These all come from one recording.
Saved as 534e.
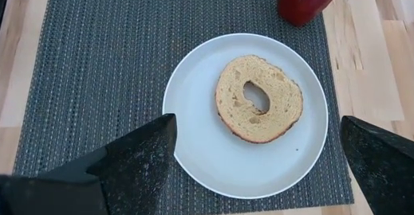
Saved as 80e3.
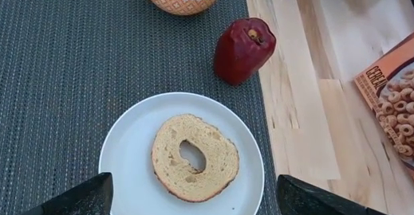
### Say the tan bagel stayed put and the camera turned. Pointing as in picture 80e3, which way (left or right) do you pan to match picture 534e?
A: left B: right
A: left

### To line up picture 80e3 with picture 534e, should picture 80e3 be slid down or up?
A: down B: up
B: up

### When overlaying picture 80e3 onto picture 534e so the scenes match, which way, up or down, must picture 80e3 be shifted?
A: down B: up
B: up

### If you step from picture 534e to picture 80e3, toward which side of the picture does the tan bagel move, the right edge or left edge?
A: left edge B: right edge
A: left edge

